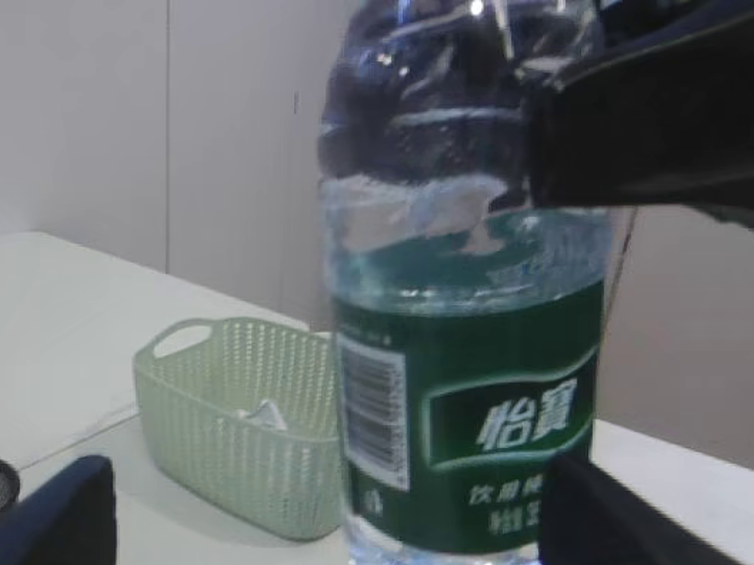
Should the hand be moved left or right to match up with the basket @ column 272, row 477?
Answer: Left.
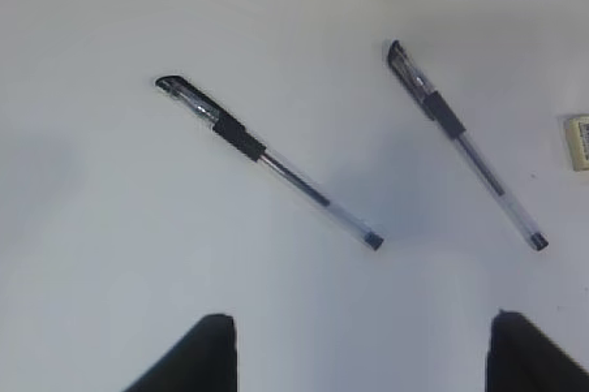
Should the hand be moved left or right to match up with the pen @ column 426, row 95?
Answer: Right.
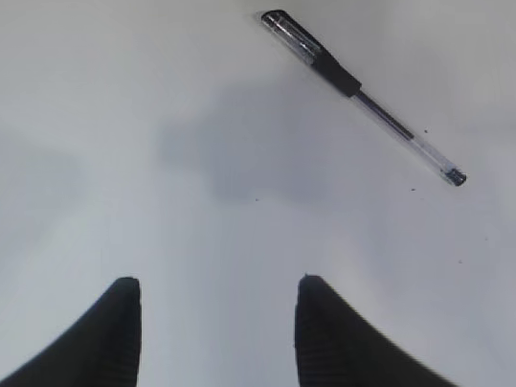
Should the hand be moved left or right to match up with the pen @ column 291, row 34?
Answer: Right.
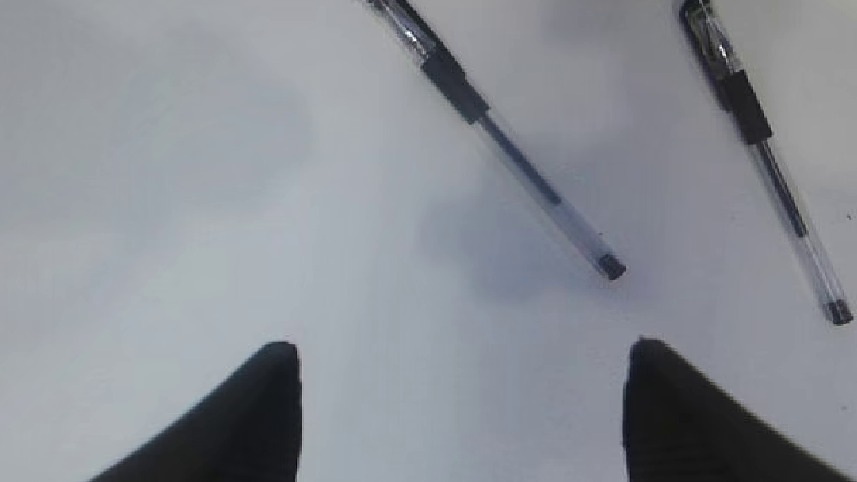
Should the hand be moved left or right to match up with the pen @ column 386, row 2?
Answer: Left.
